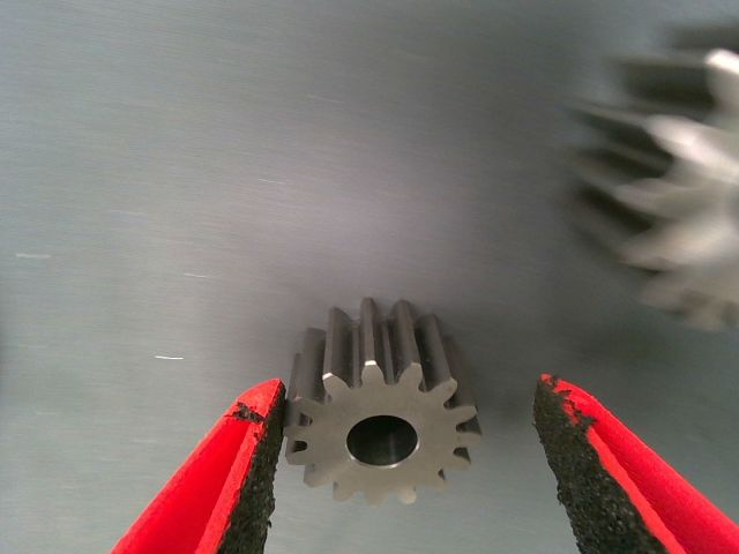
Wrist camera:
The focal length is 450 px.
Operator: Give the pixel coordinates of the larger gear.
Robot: (681, 196)
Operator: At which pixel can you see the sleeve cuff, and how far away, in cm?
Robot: No sleeve cuff in view, so I can't say.
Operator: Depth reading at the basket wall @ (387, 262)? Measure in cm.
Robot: This photo doesn't show any basket wall.
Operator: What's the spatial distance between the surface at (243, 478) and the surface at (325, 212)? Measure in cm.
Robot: approx 5.3 centimeters
